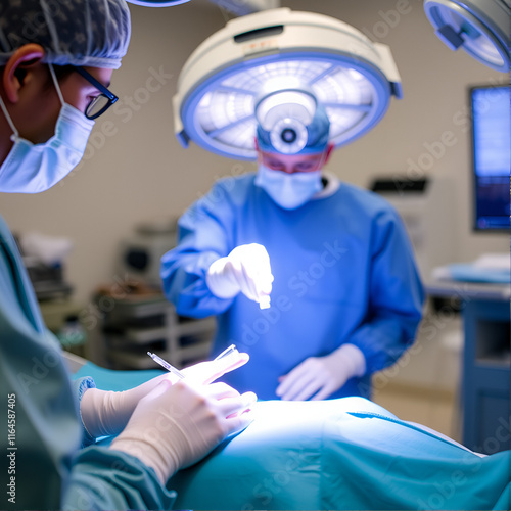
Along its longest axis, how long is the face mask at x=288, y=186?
0.15m
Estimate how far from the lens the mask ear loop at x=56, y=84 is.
1.42m
